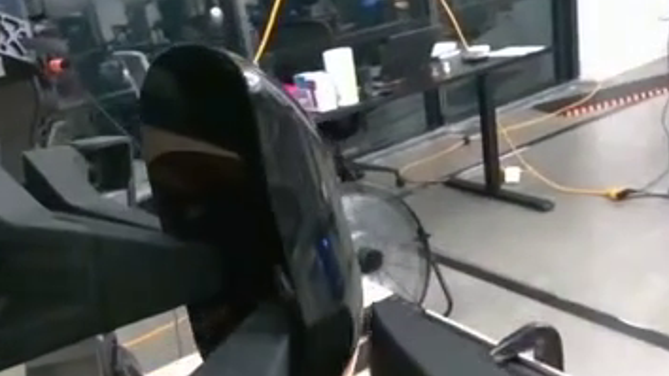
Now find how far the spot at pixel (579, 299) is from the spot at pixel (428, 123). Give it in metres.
approx 2.42 m
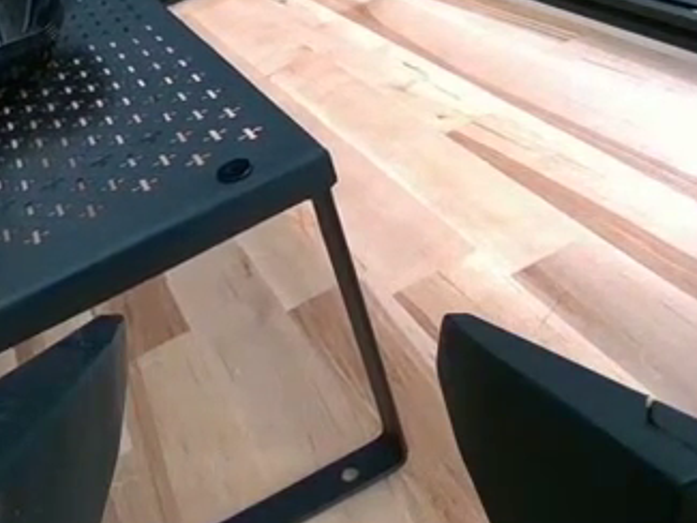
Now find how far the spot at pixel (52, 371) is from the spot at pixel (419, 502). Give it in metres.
approx 0.19 m
